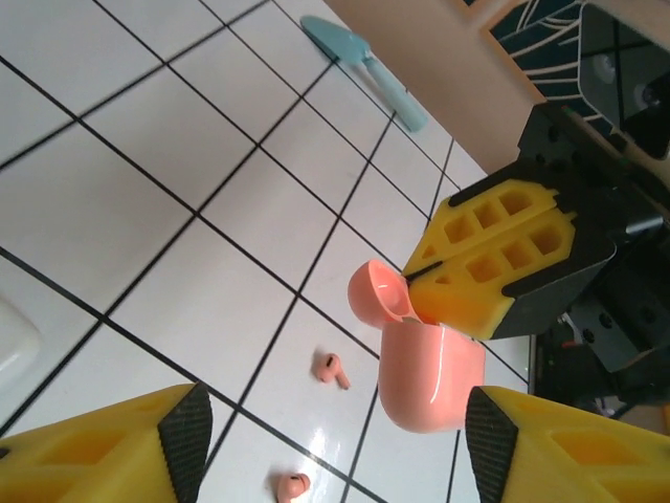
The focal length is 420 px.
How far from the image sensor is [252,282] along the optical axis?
1.031ft

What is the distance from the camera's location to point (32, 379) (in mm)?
213

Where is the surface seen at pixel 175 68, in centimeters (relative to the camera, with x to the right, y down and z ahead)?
(-13.4, -15.8, 35.0)

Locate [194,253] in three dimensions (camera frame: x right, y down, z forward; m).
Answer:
(-0.099, -0.001, 0.294)

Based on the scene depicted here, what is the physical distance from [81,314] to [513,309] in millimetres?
229

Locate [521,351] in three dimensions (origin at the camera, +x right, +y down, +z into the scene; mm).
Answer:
(228, 118, 496)

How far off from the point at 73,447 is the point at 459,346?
0.10 meters

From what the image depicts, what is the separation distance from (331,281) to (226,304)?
0.330 ft

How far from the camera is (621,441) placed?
0.07 meters

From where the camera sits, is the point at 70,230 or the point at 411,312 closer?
the point at 411,312

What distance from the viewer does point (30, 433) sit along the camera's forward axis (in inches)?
2.66

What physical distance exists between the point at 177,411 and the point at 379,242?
0.35m

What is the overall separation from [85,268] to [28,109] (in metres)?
0.11

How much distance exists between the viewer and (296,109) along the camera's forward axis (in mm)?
424

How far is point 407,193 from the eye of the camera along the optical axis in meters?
0.48

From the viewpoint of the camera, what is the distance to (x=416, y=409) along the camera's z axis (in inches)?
4.49

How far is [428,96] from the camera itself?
25.25 inches

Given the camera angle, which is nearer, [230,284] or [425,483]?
[230,284]

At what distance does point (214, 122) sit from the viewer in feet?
1.16

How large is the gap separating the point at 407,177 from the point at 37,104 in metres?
0.36

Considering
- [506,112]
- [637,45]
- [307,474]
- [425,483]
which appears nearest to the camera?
[637,45]

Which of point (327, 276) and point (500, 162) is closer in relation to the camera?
point (327, 276)

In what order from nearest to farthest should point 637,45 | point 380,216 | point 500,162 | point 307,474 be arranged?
point 637,45
point 307,474
point 380,216
point 500,162
